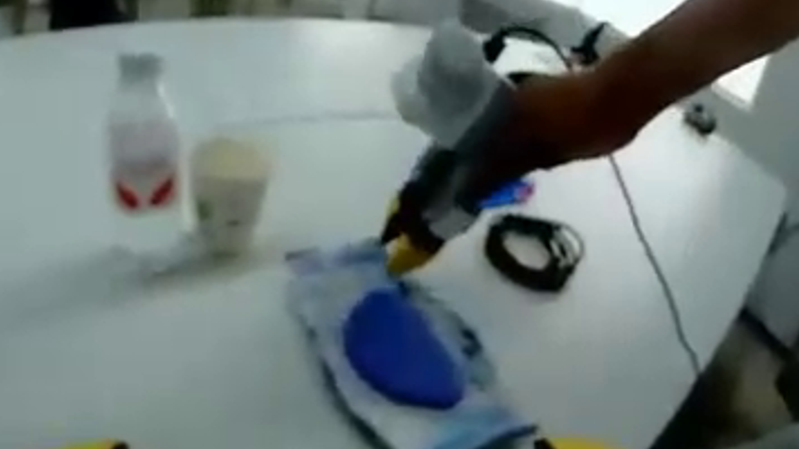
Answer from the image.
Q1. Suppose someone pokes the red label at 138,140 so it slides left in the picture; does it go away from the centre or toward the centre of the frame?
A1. Away from the centre.

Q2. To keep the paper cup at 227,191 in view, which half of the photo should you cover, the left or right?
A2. Right.

